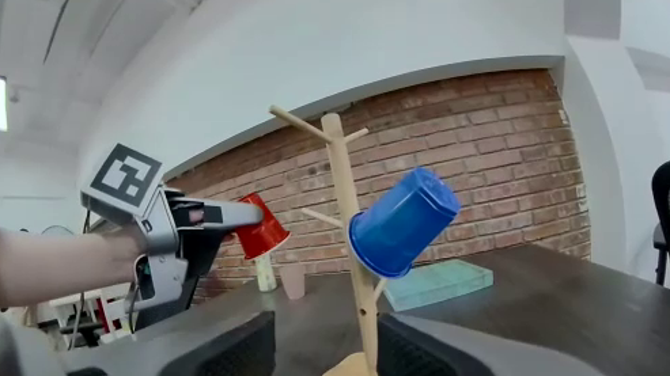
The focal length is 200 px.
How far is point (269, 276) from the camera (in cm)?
74.4
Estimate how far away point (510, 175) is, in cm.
59.3
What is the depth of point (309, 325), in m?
0.426
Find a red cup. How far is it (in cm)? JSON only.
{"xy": [262, 238], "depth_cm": 24.3}
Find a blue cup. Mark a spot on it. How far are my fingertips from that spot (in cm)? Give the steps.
Where the fingertips would meet: pixel (308, 309), depth ≈ 10.7 cm
Blue cup: pixel (388, 235), depth ≈ 15.4 cm
Ahead = object depth - fingertip depth = 15.4 - 10.7 = 4.7 cm
Right of the fingertips ≈ 5.8 cm
Down from the fingertips ≈ -3.6 cm
Straight-line distance = √(ahead² + right² + down²) = √(4.7² + 5.8² + (-3.6)²) = 8.3 cm
